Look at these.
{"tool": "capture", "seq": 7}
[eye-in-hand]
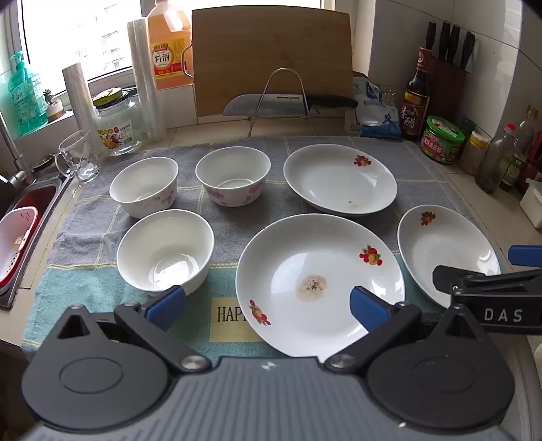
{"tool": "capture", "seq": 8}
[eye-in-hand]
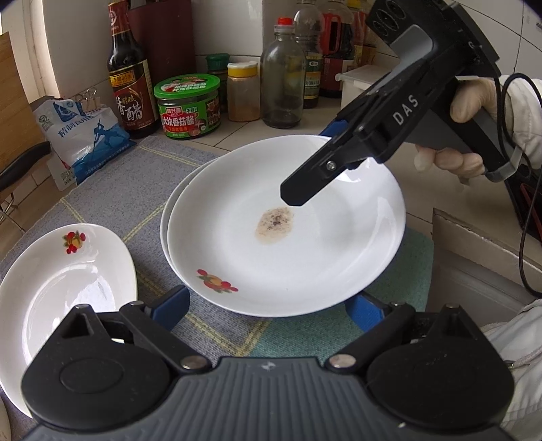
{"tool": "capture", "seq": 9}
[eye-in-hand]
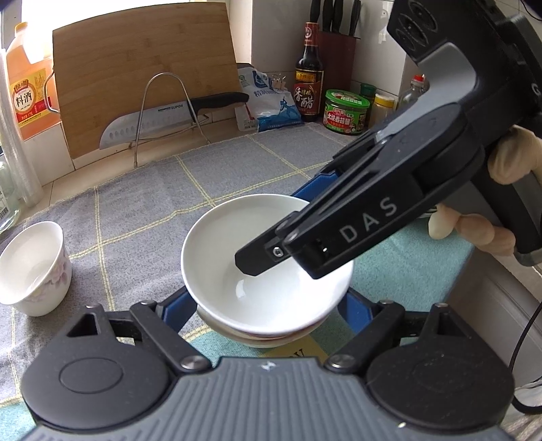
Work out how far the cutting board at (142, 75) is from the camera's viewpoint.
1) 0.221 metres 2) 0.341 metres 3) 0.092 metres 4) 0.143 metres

2

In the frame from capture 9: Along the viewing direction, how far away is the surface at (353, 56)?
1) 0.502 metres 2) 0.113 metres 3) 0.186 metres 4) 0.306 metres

1

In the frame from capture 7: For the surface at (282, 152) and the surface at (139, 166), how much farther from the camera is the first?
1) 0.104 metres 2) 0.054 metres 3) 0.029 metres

1

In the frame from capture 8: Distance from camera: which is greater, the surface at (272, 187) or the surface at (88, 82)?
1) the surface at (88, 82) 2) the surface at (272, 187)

1

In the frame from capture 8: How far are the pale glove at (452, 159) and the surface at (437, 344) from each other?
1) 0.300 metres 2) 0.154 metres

2

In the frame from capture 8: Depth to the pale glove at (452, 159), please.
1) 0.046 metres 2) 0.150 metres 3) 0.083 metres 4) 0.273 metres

2

